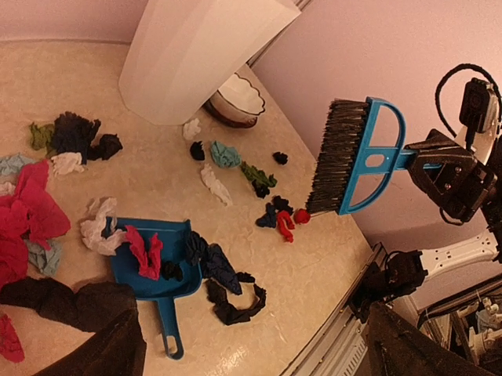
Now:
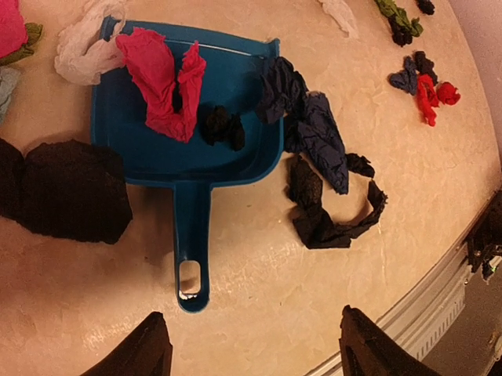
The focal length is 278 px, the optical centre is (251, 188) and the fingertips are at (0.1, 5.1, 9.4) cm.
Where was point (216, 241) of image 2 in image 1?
[179, 327]
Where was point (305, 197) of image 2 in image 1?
[218, 299]
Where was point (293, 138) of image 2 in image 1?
[206, 271]
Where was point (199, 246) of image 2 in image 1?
[174, 328]
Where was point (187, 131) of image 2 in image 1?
[157, 275]
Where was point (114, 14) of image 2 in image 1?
[110, 215]
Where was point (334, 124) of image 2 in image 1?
[226, 259]
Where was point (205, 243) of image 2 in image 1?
[176, 326]
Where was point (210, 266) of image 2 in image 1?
[181, 338]
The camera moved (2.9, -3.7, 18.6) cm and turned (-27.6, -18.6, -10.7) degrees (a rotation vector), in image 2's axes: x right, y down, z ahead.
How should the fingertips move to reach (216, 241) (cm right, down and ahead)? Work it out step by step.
In image 1: (179, 327)
Lens distortion: too large to triangulate
Depth by eye ≈ 17.7 cm
Right of the camera = (x - centre x) * depth / focal length = (216 - 251) * 17.7 / 278 = -2.2 cm
Down from the camera = (y - centre y) * depth / focal length = (241 - 188) * 17.7 / 278 = 3.4 cm
From the fingertips = (right, down, depth) - fingertips = (-2.2, 3.4, 17.7) - (0.1, 5.1, 9.4) = (-2.3, -1.7, 8.3) cm
Between the fingers? no
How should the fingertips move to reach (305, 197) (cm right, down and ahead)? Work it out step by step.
In image 1: (218, 299)
Lens distortion: too large to triangulate
Depth by eye ≈ 19.5 cm
Right of the camera = (x - centre x) * depth / focal length = (305 - 251) * 19.5 / 278 = 3.8 cm
Down from the camera = (y - centre y) * depth / focal length = (197 - 188) * 19.5 / 278 = 0.6 cm
From the fingertips = (right, down, depth) - fingertips = (3.8, 0.6, 19.5) - (0.1, 5.1, 9.4) = (3.7, -4.5, 10.1) cm
Between the fingers? no
